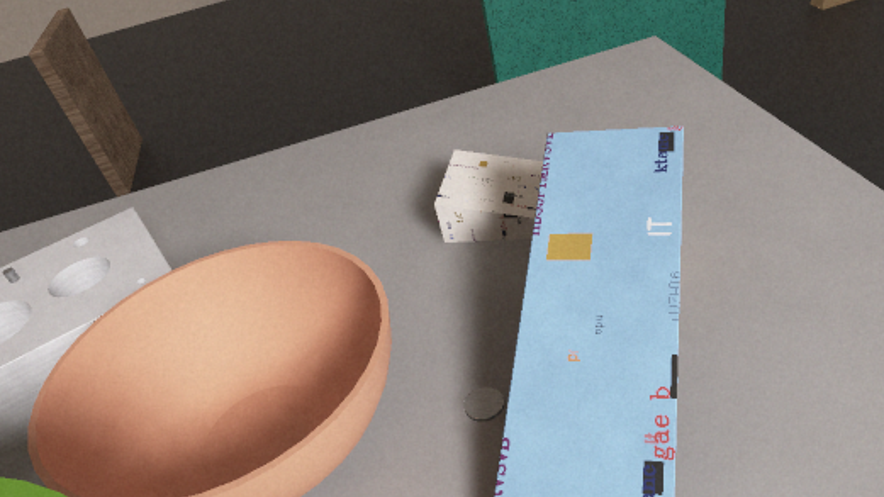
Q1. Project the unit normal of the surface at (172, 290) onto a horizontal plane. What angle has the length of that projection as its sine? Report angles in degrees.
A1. 80 degrees

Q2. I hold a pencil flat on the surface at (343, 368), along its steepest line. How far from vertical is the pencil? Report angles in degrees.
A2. 50 degrees

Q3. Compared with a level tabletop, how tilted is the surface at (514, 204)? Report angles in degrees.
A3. 13 degrees

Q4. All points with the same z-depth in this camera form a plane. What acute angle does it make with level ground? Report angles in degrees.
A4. 54 degrees

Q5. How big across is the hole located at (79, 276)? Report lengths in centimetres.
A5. 3cm

